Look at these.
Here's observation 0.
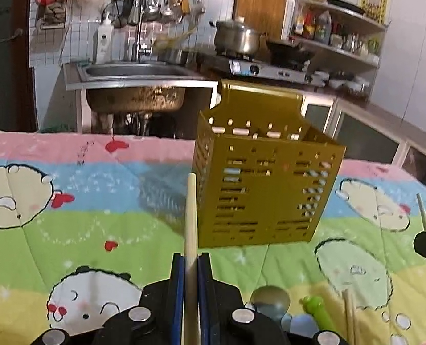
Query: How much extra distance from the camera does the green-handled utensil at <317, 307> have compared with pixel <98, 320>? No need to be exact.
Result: 4 centimeters
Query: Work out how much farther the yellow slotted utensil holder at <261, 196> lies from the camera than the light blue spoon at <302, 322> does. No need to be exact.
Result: 6 centimeters
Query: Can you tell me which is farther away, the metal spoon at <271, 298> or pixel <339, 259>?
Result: pixel <339, 259>
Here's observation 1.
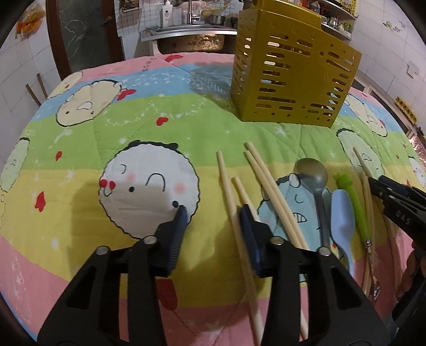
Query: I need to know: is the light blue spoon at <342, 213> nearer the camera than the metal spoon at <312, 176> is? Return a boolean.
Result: true
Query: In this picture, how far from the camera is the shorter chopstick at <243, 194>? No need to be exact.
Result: 13 centimeters
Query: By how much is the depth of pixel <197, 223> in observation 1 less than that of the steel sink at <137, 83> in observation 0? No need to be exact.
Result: 85 centimeters
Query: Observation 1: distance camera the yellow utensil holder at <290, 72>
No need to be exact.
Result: 14 centimeters
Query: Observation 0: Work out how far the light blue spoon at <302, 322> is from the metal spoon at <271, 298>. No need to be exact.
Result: 4 centimeters
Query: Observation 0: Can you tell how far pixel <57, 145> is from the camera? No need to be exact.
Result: 42 centimeters
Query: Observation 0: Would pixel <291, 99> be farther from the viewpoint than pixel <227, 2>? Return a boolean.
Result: false
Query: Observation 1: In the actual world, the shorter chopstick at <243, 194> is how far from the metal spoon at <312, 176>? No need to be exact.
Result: 8 centimeters
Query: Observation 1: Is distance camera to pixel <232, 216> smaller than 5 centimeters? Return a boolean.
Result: false
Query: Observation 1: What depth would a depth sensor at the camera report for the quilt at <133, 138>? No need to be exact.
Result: 16 centimeters
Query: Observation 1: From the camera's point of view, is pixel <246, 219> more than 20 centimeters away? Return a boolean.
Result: false
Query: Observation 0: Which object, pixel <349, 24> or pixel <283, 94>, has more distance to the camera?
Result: pixel <349, 24>
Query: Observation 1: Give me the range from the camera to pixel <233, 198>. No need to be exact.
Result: 13 centimeters
